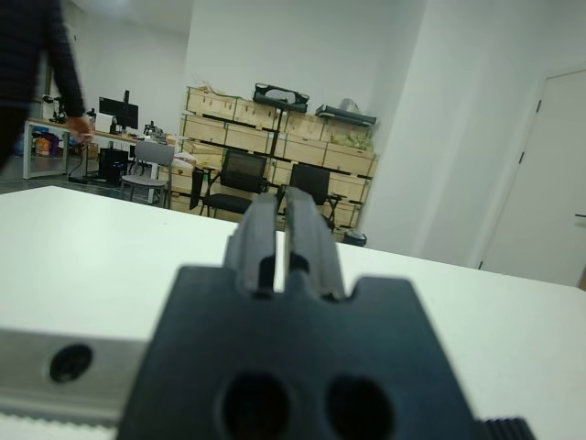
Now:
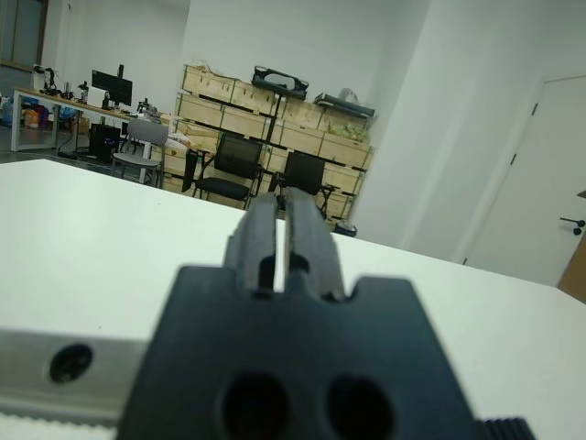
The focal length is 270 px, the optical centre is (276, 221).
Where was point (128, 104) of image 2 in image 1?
[135, 127]
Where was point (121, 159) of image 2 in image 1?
[129, 181]
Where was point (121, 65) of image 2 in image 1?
[126, 91]
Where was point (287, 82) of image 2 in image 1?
[288, 97]
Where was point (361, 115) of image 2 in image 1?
[363, 124]
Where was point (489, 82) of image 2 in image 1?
[490, 83]
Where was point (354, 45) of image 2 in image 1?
[352, 56]
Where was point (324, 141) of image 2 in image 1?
[328, 151]
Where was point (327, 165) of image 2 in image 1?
[332, 175]
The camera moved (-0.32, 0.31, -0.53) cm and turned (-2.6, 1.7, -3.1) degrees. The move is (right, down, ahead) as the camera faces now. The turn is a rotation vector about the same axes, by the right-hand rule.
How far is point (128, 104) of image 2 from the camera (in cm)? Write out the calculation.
In image 1: (135, 127)
Lens distortion: small
Without the rotation = (135, 127) rotated by (2.6, -1.7, 3.1) degrees = (128, 103)
Disparity in y = 103 - 104 = -1 px, too small to triangulate
Estimated depth ≈ 315.4 cm
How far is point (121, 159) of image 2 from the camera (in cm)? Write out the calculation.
In image 1: (129, 181)
Lens distortion: small
Without the rotation = (129, 181) rotated by (2.6, -1.7, 3.1) degrees = (120, 159)
Disparity in x = 120 - 121 = -1 px, too small to triangulate
Estimated depth ≈ 213.0 cm
